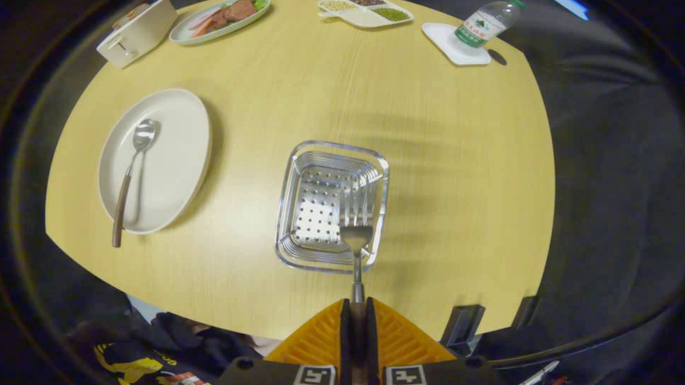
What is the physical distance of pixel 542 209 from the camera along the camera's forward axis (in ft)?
1.03

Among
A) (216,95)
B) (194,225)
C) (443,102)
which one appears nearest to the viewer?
(194,225)

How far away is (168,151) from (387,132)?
292mm

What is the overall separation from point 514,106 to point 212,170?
0.52 m

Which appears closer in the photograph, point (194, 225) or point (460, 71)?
point (194, 225)

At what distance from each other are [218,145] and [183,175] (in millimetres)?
62

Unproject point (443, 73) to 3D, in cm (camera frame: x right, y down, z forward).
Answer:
(16.2, -23.7, 32.0)

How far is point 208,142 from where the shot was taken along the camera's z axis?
231 mm

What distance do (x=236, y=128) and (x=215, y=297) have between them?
0.785 ft

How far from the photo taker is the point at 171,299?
216mm

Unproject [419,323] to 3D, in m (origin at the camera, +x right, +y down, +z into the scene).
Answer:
(0.101, 0.201, 0.255)

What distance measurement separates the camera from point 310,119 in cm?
27.8

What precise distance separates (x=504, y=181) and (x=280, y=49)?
0.42 meters

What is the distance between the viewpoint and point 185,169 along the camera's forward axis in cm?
24.3

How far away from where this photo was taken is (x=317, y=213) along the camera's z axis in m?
0.25

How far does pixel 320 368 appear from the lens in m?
0.06

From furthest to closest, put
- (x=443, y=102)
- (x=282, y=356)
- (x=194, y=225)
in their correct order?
(x=443, y=102), (x=194, y=225), (x=282, y=356)

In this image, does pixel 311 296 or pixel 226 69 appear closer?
pixel 311 296

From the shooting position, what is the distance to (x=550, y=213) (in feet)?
1.04

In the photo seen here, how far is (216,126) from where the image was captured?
0.26 m

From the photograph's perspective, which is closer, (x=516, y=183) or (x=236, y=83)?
(x=236, y=83)

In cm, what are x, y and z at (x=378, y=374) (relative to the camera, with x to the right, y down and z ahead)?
(1.2, 7.6, 6.0)

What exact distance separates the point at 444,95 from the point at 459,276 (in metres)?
0.31
